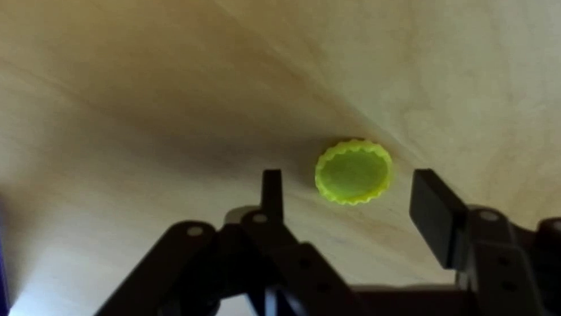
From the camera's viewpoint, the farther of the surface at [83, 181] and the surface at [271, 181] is the surface at [83, 181].
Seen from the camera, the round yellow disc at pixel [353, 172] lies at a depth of 17.0 cm.
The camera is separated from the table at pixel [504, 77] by 14.8 cm.
